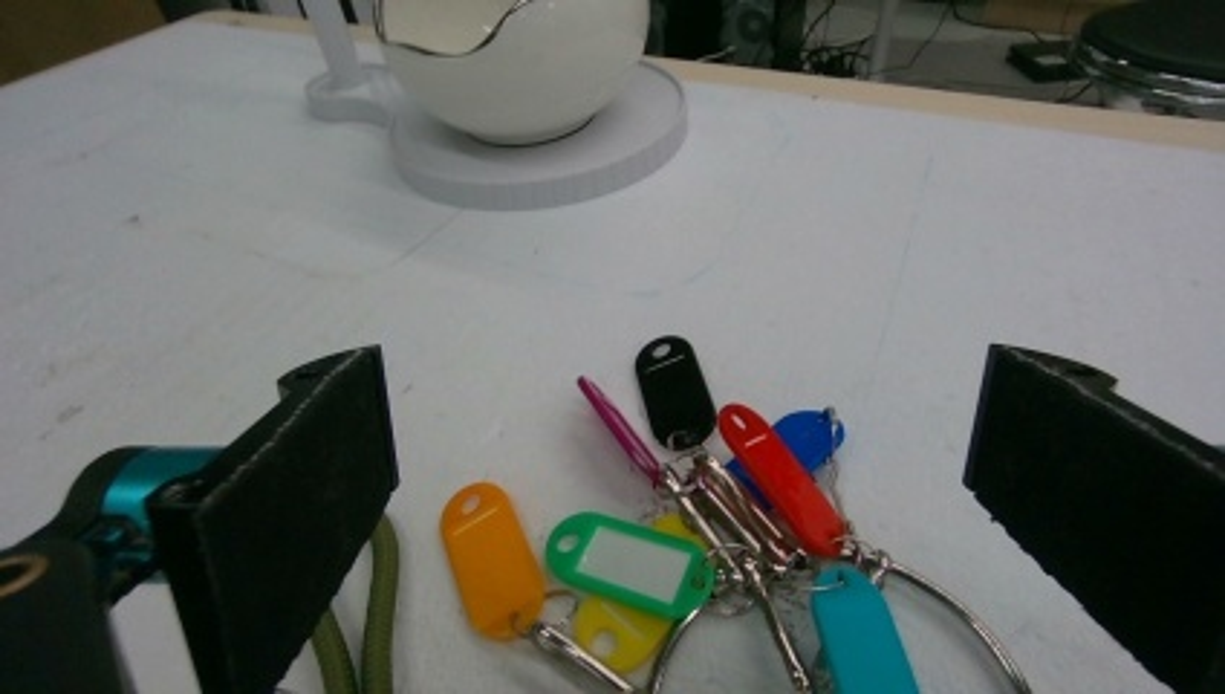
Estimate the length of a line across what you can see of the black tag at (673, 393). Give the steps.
True size ≈ 2.1 cm
Edges: (643, 404), (703, 384)
Size in the image = sqrt((703 - 643)^2 + (404 - 384)^2) = 63 px
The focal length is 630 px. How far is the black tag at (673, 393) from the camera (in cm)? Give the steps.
Distance from the camera = focal length * true size / size in the image = 630 * 2.1 / 63 = 21.0 cm
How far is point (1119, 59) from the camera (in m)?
0.815
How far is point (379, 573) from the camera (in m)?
0.167
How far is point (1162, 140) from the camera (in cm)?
32.1
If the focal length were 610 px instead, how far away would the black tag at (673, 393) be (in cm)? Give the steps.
Distance from the camera = focal length * true size / size in the image = 610 * 2.1 / 63 = 20.3 cm
